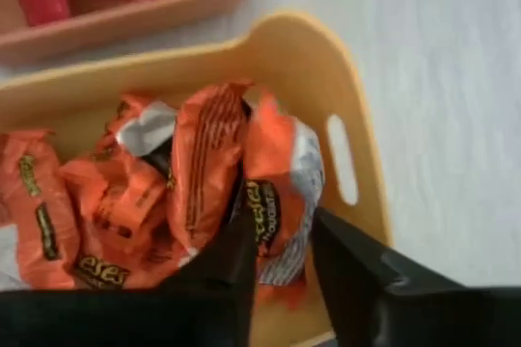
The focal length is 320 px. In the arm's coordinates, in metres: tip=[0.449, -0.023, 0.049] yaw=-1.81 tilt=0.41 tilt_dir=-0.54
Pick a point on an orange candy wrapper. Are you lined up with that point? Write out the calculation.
Orange candy wrapper: at (11, 205)
Where the gripper would land: (288, 227)
Offset right in the image ≈ -0.094 m
Offset up in the image ≈ 0.007 m
Image right, in the arm's axes = (cos(yaw), sin(yaw)) = (cos(-1.81), sin(-1.81)) = (-0.237, -0.972)
Image up, in the arm's axes = (-sin(yaw), cos(yaw)) = (0.972, -0.237)
Move = offset right × image right + offset up × image up = -0.094 × (-0.237, -0.972) + 0.007 × (0.972, -0.237) = (0.029, 0.090) m
New position = tip + move = (0.449, -0.023) + (0.029, 0.090) = (0.478, 0.067) m
Distance to move = √(0.029² + 0.090²) = 0.095 m
Lined up (within 0.02 m)? 0.095 ≥ 0.02, so no
